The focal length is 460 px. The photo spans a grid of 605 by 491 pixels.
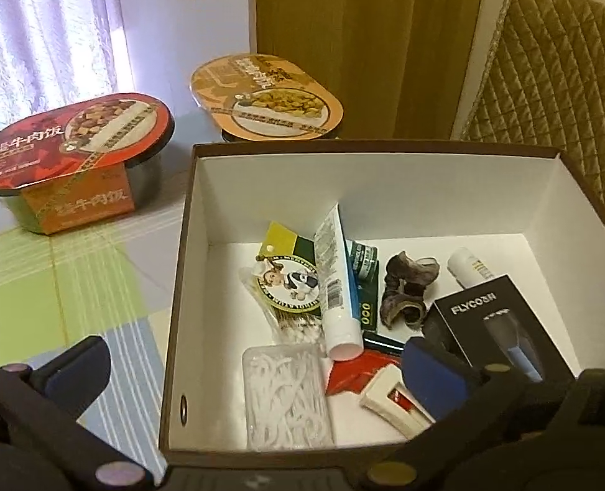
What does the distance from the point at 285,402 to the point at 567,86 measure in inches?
26.34

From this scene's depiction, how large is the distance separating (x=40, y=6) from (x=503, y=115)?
114.2cm

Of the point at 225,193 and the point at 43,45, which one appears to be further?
the point at 43,45

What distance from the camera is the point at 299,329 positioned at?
0.353 m

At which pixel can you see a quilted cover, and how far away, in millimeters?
(595, 101), 604 millimeters

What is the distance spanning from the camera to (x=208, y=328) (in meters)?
0.370

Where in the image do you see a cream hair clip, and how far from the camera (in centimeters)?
(390, 399), 29.6 centimeters

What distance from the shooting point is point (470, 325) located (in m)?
0.335

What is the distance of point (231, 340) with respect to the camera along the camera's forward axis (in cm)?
36.7

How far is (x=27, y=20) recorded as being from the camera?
0.971 m

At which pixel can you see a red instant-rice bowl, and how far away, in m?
[79, 157], 0.381 m

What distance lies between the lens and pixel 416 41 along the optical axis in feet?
2.444

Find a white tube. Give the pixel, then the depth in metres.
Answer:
(337,281), 0.354 metres

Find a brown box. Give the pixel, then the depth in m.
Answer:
(390, 149), 0.373 m

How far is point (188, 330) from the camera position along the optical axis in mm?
289

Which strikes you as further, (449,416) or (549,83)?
(549,83)

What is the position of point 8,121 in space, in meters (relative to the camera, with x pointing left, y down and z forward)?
(0.846, -0.358, 1.114)

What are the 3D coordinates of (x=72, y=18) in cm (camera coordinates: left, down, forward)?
(61.5, -61.8, 104.0)

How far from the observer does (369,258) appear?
15.44 inches

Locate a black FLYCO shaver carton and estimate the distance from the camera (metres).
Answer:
(496, 325), 0.334 metres

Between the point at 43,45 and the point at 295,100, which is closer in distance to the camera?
the point at 295,100

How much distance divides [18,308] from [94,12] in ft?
3.394

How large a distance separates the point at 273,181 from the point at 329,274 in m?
0.091
